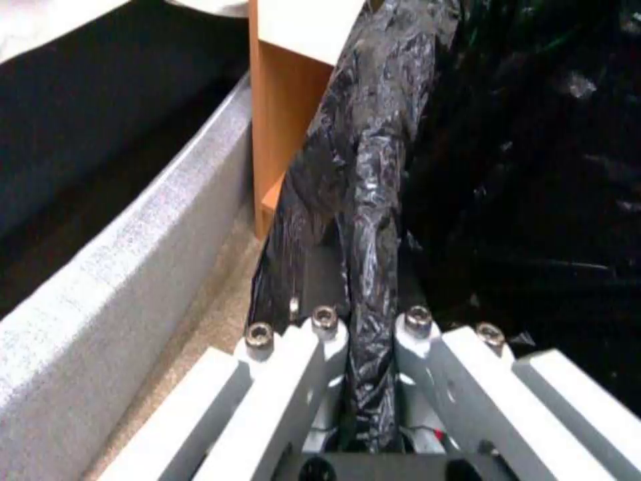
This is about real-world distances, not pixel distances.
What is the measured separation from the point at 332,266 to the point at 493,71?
0.425 feet

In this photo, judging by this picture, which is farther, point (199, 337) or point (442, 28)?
point (199, 337)

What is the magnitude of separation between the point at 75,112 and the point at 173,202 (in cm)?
11.9

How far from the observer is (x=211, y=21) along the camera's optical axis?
0.41m

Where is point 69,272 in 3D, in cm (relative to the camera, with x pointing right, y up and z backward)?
(-22.7, -2.3, -28.9)

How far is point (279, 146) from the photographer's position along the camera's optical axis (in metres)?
0.54

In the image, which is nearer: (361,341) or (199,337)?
(361,341)

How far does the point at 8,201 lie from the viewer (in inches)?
9.59

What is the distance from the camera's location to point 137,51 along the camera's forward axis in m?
0.32

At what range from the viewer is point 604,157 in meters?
0.18

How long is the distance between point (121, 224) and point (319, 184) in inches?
11.23

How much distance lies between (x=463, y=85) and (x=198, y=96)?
35.2cm

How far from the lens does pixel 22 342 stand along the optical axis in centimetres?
25.5

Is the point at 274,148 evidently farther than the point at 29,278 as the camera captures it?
Yes

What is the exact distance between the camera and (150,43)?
0.33 metres

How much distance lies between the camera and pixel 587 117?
0.568ft

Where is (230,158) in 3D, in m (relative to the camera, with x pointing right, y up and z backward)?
(-0.129, 0.087, -0.465)

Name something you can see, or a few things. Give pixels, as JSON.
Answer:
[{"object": "black bag", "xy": [374, 200]}]
